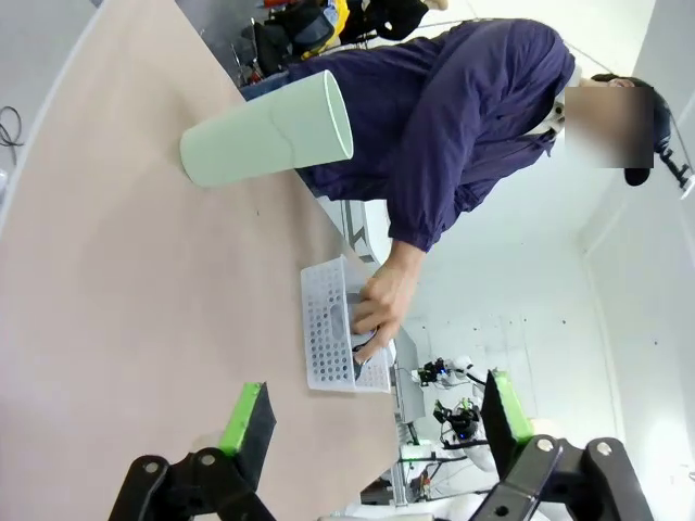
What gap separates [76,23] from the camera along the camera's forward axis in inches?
39.66

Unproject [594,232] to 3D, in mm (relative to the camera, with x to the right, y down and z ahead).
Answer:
(2244, -306, 3081)

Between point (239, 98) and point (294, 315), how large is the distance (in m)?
0.329

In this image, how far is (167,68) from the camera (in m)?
0.348

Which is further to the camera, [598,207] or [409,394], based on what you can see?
[598,207]

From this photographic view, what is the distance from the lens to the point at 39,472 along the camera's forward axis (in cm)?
15.2

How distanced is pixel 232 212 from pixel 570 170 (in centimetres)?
303.9

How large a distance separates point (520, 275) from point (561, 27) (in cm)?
224.8

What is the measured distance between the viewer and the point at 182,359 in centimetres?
31.5

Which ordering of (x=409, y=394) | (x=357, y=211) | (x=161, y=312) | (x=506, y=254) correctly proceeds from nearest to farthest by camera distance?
1. (x=161, y=312)
2. (x=357, y=211)
3. (x=409, y=394)
4. (x=506, y=254)

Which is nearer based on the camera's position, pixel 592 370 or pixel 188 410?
pixel 188 410

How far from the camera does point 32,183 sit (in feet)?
0.616

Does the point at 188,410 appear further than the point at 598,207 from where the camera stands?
No

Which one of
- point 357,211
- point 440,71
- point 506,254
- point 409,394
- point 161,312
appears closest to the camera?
point 161,312

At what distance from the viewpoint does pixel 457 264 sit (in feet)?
12.166

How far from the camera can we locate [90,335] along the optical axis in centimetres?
22.2

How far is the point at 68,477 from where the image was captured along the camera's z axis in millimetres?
171

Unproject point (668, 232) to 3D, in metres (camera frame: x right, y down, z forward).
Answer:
(2.185, -0.229, 2.034)

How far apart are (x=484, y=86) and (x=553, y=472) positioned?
0.639 metres

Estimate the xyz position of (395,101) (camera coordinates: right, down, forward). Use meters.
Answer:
(0.095, -0.325, 0.725)

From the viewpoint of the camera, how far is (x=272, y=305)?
512 mm

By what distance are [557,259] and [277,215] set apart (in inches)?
137.73

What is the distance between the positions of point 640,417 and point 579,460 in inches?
130.64
